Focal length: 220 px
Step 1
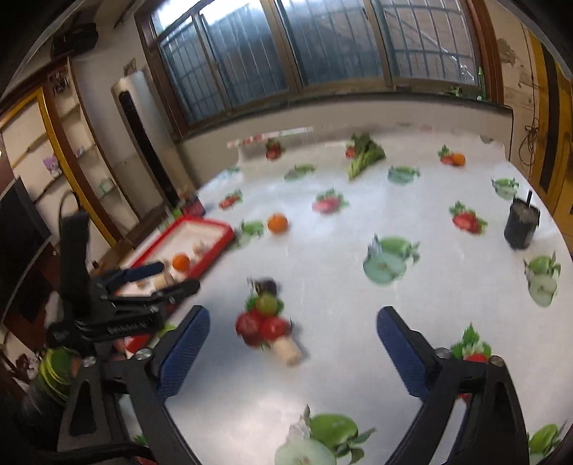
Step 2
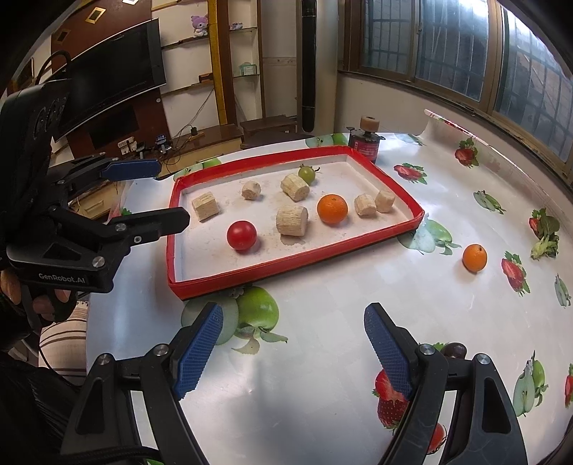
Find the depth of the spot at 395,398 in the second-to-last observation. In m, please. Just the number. 0.159
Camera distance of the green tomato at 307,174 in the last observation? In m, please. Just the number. 0.308
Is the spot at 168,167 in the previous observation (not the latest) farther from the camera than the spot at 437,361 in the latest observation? Yes
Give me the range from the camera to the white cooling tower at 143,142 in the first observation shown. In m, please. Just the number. 1.483
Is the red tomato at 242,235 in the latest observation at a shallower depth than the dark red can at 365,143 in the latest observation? Yes
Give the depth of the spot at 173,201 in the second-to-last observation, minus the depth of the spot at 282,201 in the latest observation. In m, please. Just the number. 1.637
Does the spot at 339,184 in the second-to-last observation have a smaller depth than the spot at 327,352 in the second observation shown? No
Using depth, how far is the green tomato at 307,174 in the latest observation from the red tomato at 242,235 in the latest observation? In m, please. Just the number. 0.148
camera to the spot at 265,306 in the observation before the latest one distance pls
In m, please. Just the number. 0.264
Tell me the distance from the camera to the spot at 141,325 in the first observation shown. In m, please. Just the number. 0.137
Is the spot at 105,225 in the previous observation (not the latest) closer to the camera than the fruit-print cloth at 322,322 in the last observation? No
